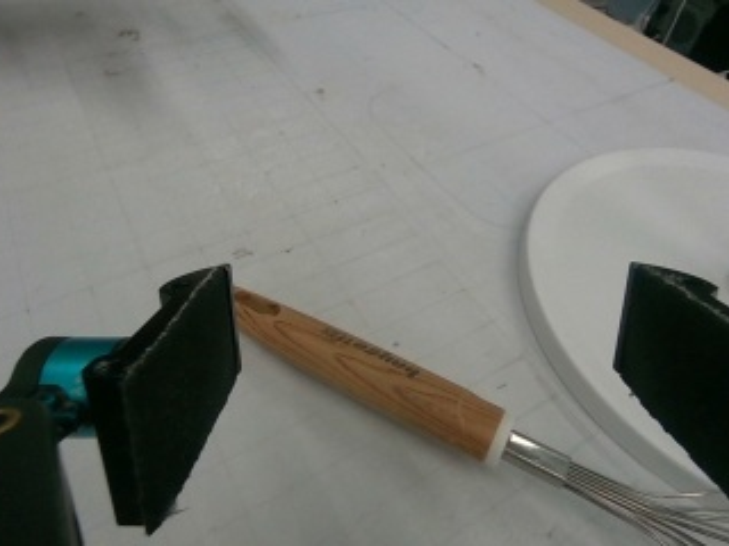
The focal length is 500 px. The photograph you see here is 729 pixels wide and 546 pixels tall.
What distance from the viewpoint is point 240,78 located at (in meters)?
0.327

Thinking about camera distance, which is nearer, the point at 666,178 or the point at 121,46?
the point at 666,178

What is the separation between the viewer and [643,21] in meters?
1.769

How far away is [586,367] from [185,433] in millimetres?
154

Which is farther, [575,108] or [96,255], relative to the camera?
[575,108]

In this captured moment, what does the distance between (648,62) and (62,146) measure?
16.24 inches

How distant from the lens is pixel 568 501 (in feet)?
0.525

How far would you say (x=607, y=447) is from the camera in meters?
0.173

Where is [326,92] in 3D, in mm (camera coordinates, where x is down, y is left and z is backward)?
(-118, 24, -322)

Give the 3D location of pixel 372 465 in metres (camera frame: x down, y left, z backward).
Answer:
(0.065, -0.003, -0.166)

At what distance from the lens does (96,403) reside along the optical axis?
0.063 meters

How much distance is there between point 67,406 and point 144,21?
0.388 m

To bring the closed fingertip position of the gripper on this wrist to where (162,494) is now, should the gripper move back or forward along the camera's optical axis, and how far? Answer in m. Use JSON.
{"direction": "back", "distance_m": 0.042}

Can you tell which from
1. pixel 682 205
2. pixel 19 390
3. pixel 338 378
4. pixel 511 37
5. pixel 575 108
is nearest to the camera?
pixel 19 390

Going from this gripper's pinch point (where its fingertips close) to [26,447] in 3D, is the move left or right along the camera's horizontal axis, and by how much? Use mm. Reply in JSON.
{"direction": "left", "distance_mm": 48}

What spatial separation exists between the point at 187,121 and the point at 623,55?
0.325 m

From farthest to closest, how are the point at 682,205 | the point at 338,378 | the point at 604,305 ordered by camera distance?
the point at 682,205 → the point at 604,305 → the point at 338,378

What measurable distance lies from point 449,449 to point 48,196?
0.732 ft

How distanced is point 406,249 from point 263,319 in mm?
80

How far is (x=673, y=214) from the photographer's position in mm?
237

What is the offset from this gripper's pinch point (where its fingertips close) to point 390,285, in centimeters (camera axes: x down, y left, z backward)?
(-0.3, 0.0, -10.5)

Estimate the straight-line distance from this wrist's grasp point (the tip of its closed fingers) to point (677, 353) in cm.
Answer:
5.2

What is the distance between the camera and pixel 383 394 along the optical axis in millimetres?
165

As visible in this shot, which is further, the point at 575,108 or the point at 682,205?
the point at 575,108

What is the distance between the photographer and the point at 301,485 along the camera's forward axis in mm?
160

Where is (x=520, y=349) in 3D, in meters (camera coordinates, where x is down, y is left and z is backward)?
(0.031, -0.063, -0.198)

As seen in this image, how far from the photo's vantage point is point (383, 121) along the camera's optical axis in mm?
303
